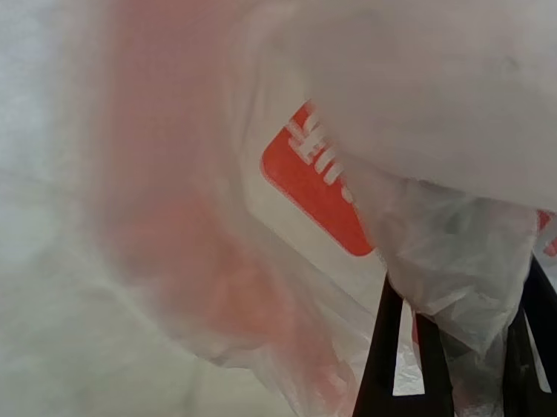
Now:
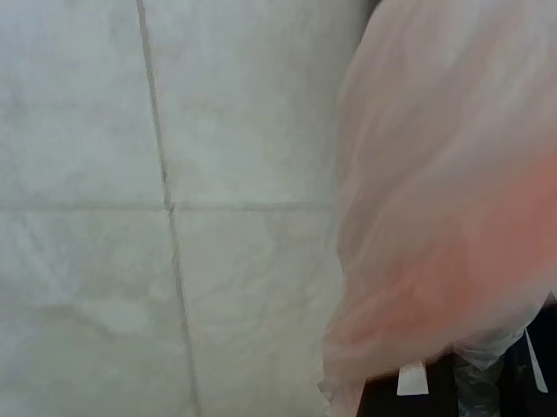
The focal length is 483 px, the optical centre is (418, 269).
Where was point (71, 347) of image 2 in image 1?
[96, 327]
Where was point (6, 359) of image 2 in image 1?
[37, 323]
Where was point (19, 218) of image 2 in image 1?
[93, 209]
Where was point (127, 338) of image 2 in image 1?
[147, 332]
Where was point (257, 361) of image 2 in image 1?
[253, 382]
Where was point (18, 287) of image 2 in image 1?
[70, 265]
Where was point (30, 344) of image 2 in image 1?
[62, 315]
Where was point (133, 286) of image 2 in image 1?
[167, 289]
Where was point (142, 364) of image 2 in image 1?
[151, 357]
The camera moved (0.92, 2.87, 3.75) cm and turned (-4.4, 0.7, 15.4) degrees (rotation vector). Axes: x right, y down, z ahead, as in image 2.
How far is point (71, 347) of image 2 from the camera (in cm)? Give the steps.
Same point in image 1: (96, 327)
Lens distortion: small
Corrected for the turn = (96, 327) rotated by (4.4, -0.7, -15.4) degrees = (114, 374)
Disparity in x = 114 - 71 = 43 px
Pixels from centre = 114 - 418 = -304 px
Depth = (focal length * move right - pixels from centre * move ahead) / disparity = (483 * 0.92 - (-304) * 3.75) / 43 = (444.36 - (-1140)) / 43 = 1584.36 / 43 = 36.8 cm
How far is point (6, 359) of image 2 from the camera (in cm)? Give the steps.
Same point in image 1: (37, 323)
Lens distortion: too large to triangulate
Estimated depth ≈ 35.3 cm
